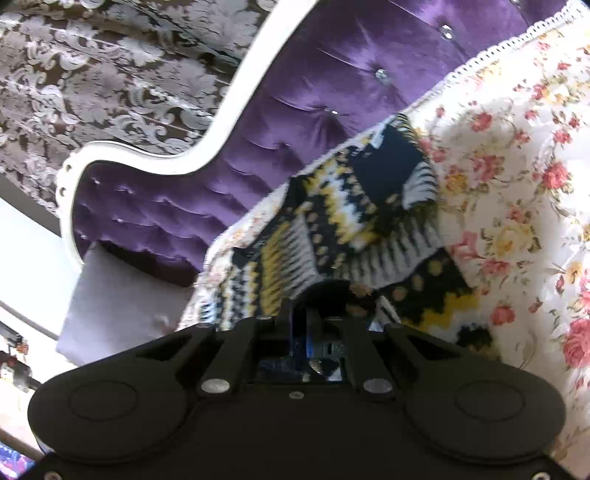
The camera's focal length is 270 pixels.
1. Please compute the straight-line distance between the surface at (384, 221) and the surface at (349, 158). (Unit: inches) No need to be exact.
About 5 in.
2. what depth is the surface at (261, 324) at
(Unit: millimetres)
93 mm, roughly.
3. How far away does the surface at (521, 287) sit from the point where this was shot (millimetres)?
Looks like 110 mm.
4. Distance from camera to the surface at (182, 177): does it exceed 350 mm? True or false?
True
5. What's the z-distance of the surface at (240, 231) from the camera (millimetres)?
Close to 515 mm.
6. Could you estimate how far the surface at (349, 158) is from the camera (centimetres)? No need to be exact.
Approximately 29 cm.
